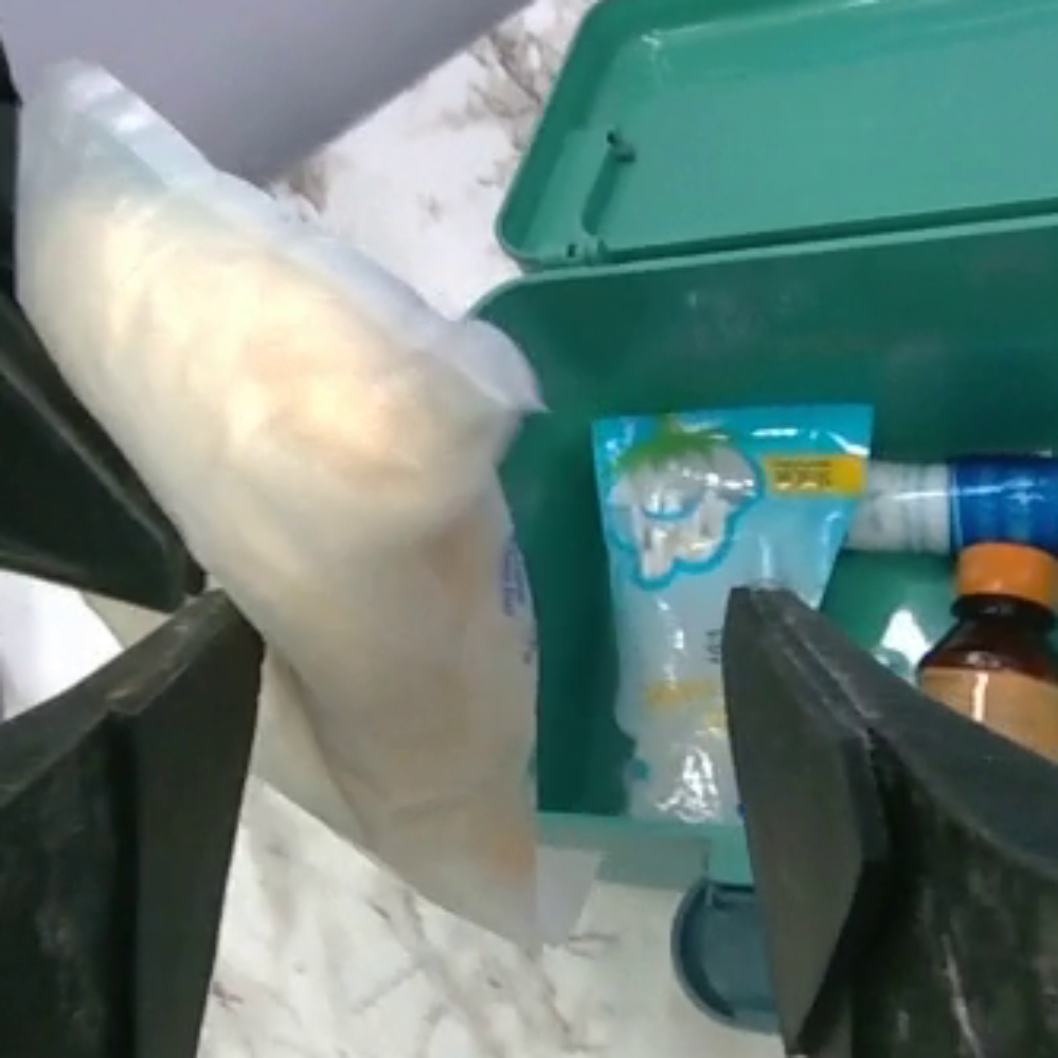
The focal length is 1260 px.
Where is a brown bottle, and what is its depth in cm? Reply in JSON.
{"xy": [999, 671], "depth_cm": 33.7}
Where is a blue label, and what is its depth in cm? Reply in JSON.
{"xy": [1005, 497], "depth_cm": 37.1}
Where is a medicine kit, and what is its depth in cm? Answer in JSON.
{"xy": [913, 169], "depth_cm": 37.2}
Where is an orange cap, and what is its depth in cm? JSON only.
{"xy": [992, 567], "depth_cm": 35.8}
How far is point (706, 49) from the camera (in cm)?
46.0
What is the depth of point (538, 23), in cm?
61.0
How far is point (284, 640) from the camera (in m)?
0.132
